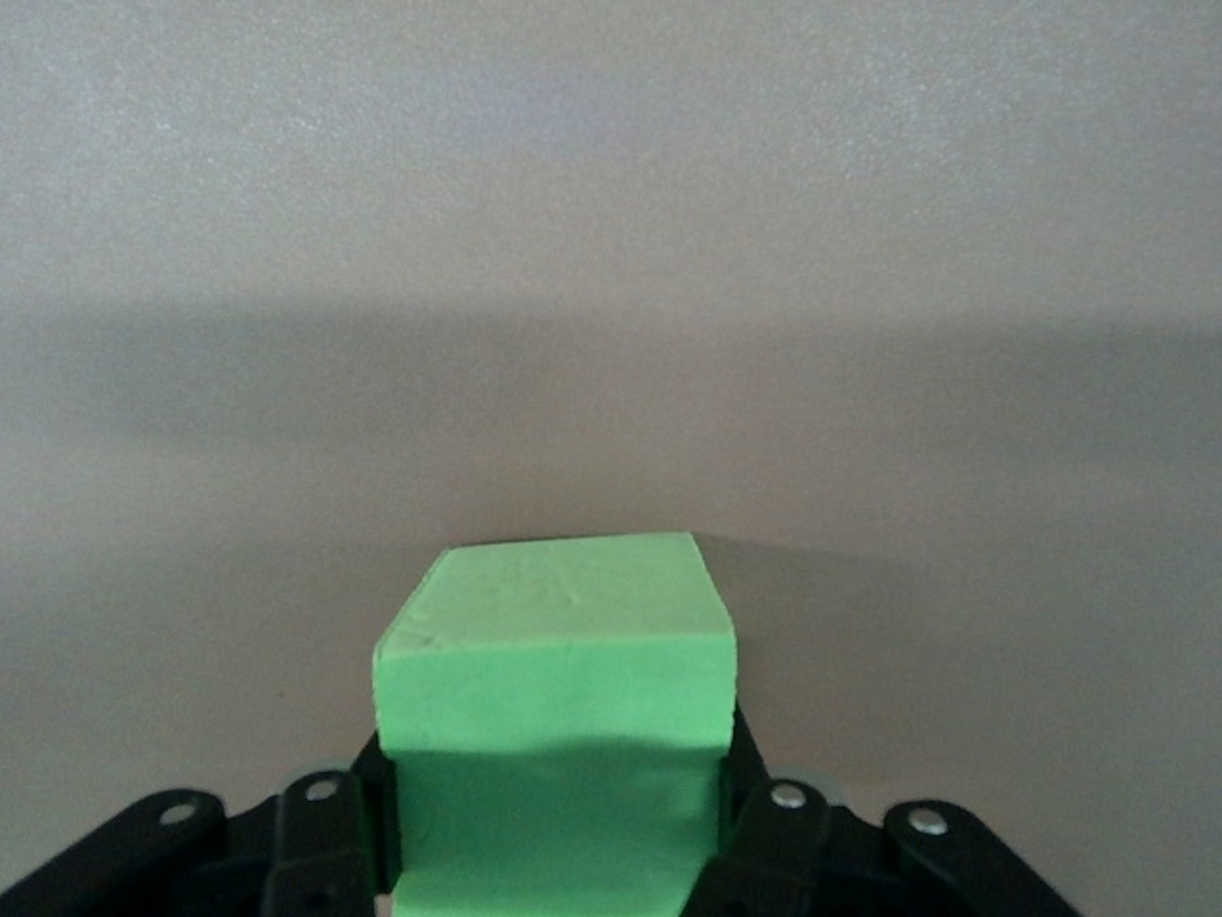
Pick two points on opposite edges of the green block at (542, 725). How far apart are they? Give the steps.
Real span ≈ 5.7 cm
Opposite edges: (379, 725), (732, 725)
Apparent span = 732 − 379 = 353 px
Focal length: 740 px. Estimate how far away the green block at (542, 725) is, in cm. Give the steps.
Depth = focal length × real span / apparent span = 740 × 5.7 / 353 = 11.9 cm
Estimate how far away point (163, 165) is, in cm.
15.4
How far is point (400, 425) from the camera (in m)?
0.167
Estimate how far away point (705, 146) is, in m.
0.148
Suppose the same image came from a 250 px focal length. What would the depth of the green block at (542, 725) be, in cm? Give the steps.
Depth = focal length × real span / apparent span = 250 × 5.7 / 353 = 4.0 cm
